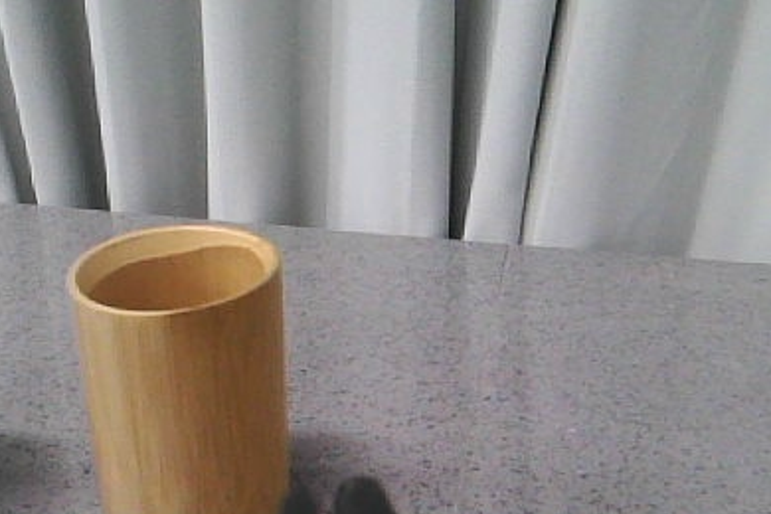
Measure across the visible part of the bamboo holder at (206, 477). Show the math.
True size ≈ 7.3 cm
Edge pixels: (91, 417), (282, 399)
Apparent size = √((282 - 91)² + (417 - 399)²) = 192 px
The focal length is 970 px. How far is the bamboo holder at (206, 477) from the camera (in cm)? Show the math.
Distance from the camera = focal length × true size / apparent size = 970 × 7.3 / 192 = 36.9 cm
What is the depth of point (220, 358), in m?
0.348
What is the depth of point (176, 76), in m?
0.752
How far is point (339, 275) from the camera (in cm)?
65.6
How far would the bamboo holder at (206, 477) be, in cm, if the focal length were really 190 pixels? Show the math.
Distance from the camera = focal length × true size / apparent size = 190 × 7.3 / 192 = 7.2 cm
